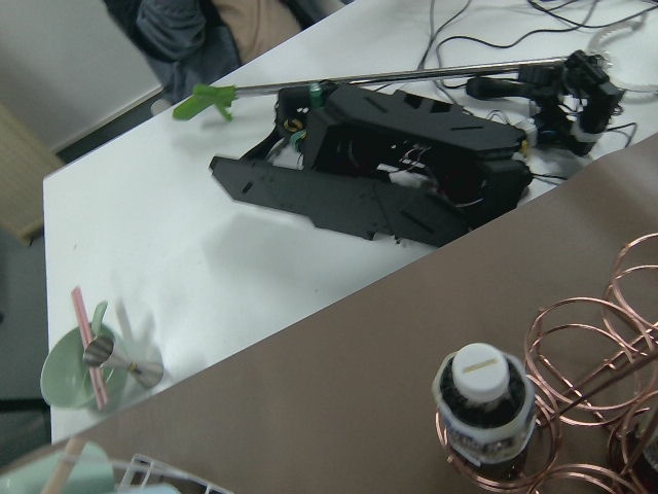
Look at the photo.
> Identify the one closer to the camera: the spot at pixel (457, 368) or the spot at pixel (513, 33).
The spot at pixel (457, 368).
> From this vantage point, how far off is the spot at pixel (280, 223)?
686 millimeters.
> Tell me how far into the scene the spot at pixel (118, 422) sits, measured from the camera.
492 millimeters.
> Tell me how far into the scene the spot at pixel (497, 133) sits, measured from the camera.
512 millimeters.
